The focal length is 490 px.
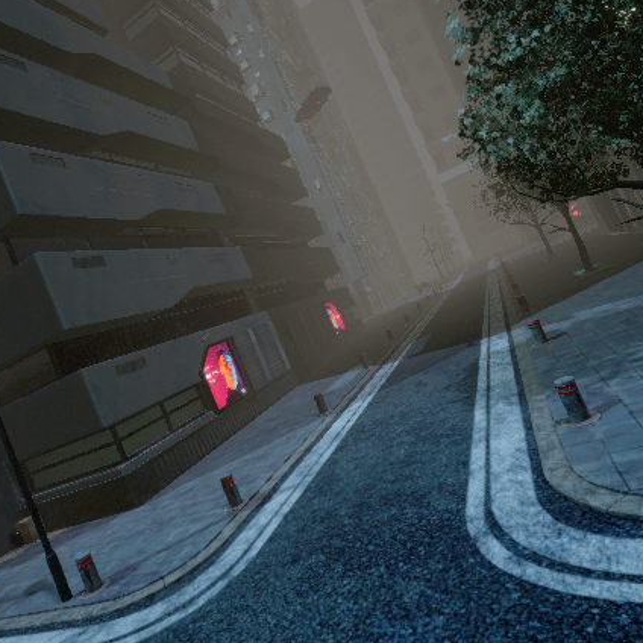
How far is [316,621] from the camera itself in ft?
15.0

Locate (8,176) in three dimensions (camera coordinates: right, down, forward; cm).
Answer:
(-761, -352, 1092)

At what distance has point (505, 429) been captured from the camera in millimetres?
7380

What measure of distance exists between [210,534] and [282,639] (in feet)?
11.3

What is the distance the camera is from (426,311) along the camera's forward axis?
30980mm

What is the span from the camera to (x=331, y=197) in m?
49.7

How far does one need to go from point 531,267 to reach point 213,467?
25388 mm

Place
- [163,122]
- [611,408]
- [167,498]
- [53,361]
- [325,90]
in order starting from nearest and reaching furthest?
[611,408] < [167,498] < [53,361] < [163,122] < [325,90]

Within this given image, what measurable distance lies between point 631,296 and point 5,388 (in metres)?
16.3

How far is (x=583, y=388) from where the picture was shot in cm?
766

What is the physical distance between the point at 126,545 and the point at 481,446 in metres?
6.43

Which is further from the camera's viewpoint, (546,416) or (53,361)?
(53,361)

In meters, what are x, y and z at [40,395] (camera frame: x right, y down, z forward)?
(-7.10, 1.84, 11.57)

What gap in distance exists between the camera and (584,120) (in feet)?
26.6

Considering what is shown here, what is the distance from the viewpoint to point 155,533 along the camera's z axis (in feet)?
28.6

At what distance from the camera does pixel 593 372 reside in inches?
323

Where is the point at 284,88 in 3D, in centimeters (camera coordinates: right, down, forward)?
(-404, -2422, 4950)

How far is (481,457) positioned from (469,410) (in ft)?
7.19

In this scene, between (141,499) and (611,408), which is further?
(141,499)

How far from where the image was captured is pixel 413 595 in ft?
14.6

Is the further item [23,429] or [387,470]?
[23,429]

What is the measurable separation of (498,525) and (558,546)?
70cm

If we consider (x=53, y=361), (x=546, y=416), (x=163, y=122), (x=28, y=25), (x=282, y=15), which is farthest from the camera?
(x=282, y=15)
